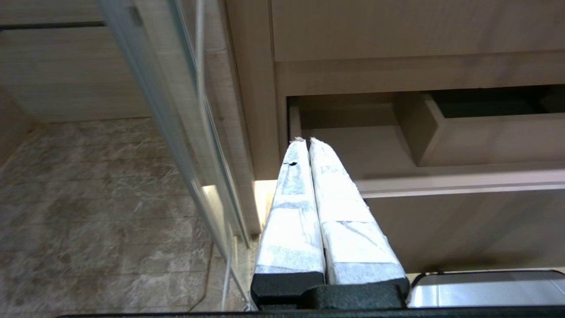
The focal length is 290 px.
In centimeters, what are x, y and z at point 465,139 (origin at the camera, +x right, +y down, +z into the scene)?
(36.1, -4.7, 55.1)

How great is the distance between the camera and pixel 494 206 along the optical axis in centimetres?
36.2

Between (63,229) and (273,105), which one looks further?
(63,229)

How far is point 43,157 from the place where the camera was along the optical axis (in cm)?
95.5

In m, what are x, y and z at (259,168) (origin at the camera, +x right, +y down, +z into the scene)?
(-0.051, 0.012, 0.634)

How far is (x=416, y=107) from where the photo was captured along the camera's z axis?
1.914ft

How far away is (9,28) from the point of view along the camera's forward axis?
82.1 centimetres

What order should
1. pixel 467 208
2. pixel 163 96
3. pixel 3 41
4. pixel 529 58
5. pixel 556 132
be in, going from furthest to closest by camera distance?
pixel 3 41, pixel 556 132, pixel 529 58, pixel 467 208, pixel 163 96

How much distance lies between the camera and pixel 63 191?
2.821ft

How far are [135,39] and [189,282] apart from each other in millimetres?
617

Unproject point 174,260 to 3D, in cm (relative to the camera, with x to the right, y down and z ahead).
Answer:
(-27.3, 24.5, 71.4)

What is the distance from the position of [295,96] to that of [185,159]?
0.312m

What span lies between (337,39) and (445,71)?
0.677 feet

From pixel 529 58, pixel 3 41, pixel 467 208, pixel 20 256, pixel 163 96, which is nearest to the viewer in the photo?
pixel 163 96

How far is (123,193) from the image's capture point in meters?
0.851

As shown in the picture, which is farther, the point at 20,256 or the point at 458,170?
the point at 20,256

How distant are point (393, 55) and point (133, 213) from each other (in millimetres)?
764

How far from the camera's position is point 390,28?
0.411 metres

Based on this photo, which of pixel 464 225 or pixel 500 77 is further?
pixel 500 77

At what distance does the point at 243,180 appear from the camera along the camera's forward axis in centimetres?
57.7

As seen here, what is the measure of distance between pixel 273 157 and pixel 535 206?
432mm

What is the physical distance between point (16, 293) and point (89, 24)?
0.735 metres

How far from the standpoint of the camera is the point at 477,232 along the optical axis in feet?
1.361
